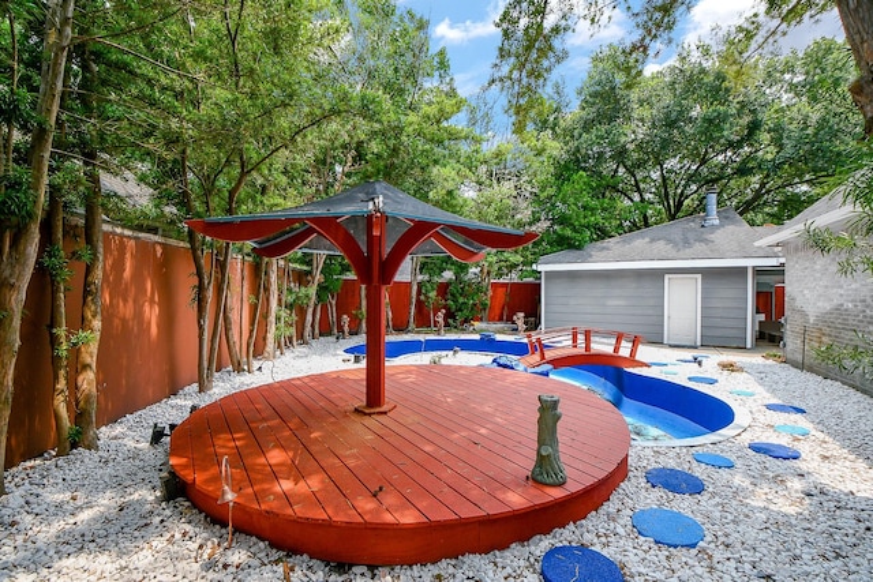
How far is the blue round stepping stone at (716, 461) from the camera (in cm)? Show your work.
Opposite edges: (693, 455), (734, 465)
Physical size ≈ 39.6 cm
Size in the image = sqrt((734 - 693)^2 + (465 - 455)^2) = 42 px
Focal length ≈ 410 px
Depth = focal length * physical size / size in the image = 410 * 39.6 / 42 = 386.6 cm
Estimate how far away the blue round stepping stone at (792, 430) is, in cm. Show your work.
Opposite edges: (774, 427), (809, 432)
Physical size ≈ 39.9 cm
Size in the image = sqrt((809 - 774)^2 + (432 - 427)^2) = 35 px
Depth = focal length * physical size / size in the image = 410 * 39.9 / 35 = 467.4 cm
